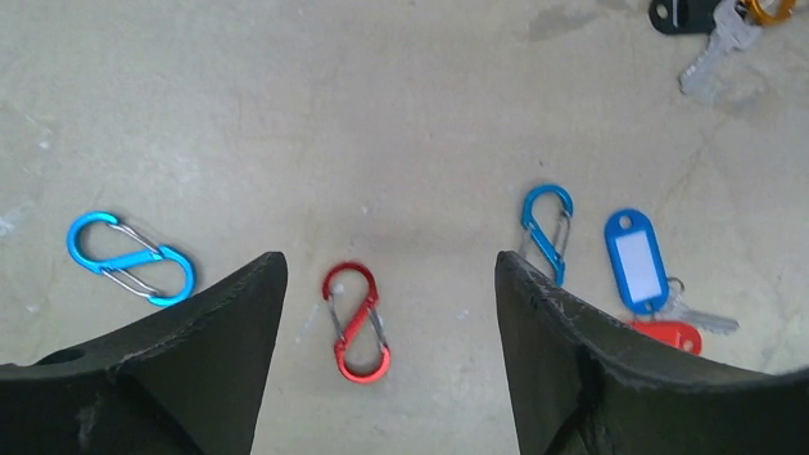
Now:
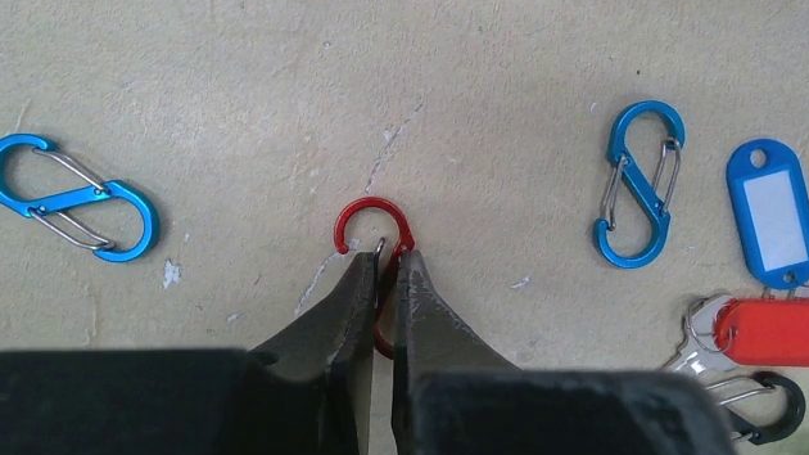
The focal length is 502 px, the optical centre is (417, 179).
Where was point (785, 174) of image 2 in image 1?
[643, 233]
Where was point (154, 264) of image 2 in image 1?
hidden
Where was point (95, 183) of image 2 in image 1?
[151, 247]
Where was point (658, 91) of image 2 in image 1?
[555, 176]
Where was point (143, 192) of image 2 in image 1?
[185, 254]
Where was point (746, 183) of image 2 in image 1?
[618, 240]
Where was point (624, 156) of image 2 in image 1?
[531, 223]
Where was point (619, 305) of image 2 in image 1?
hidden
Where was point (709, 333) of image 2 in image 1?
hidden
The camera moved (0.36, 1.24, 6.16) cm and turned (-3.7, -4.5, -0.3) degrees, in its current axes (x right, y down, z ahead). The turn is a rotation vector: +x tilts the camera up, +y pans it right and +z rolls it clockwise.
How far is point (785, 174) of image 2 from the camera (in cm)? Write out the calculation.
In image 1: (643, 233)
Lens distortion: small
Without the rotation = (643, 233) rotated by (3.7, 4.5, 0.3) degrees = (691, 203)
Shift in x = 691 − 785 = -94 px
Pixels from centre = 691 − 417 = 274 px
Depth = (focal length × move right − pixels from centre × move ahead) ÷ shift = (502 × 0.36 − 274 × 6.16) ÷ (-94) = (180.72 − 1687.84) ÷ (-94) = -1507.12 ÷ (-94) = 16.0 cm
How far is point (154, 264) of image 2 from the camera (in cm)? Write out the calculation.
In image 1: hidden, so can't triangulate
Estimated depth ≈ 15.1 cm
